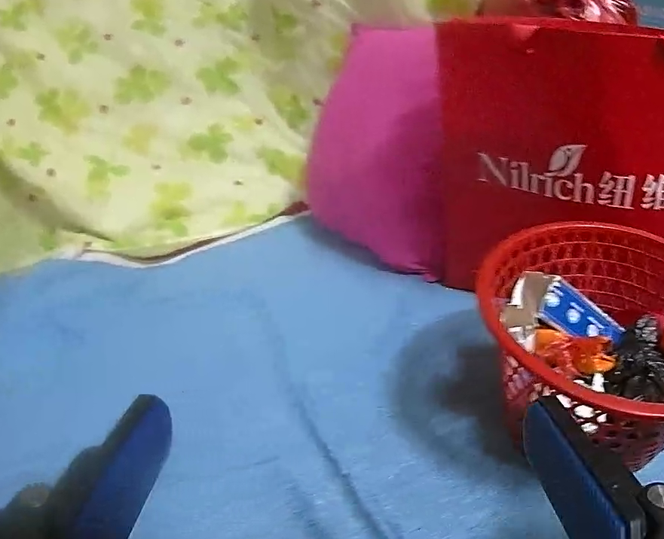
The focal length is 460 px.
(1) between the surface at (506, 420) and the surface at (304, 210) which is further from camera
Solution: The surface at (304, 210)
(2) Guess how far the surface at (84, 526) is from the lens. Round it. Say it as you would aloud.
Solution: Seven centimetres
(3) does the surface at (357, 431) exceed 27 centimetres in distance from the camera
Reply YES or NO.
Solution: YES
(4) For this image, determine the depth of the surface at (640, 510). Round it. Say it as you would aloud.
Solution: Six centimetres
